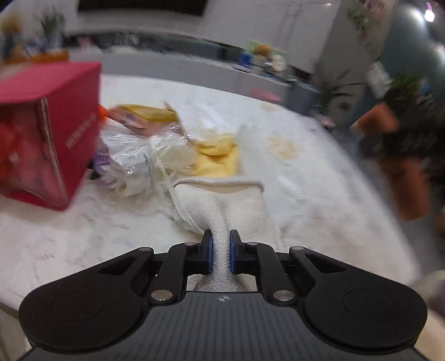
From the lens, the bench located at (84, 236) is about 14.6 cm away.
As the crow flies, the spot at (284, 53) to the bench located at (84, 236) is 200.6 cm.
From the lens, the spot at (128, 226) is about 16.8 cm away.
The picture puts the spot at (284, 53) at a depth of 155.2 cm.
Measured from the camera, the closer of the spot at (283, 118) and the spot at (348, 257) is the spot at (348, 257).
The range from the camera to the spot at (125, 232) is 16.3 cm.
